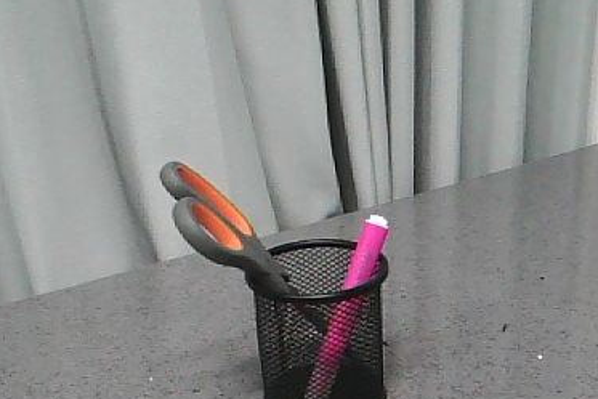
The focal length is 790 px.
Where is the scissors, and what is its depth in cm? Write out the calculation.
Pixel: (210, 223)
Opposite edges: (161, 173), (282, 294)
Span in pixels = sqrt((282 - 161)**2 + (294 - 173)**2) = 171 px
Physical span ~ 9.9 cm
Distance from the camera = focal length * physical span / span in pixels = 790 * 9.9 / 171 = 45.7 cm
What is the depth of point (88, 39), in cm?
67.8
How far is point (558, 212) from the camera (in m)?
0.83
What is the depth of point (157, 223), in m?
0.75
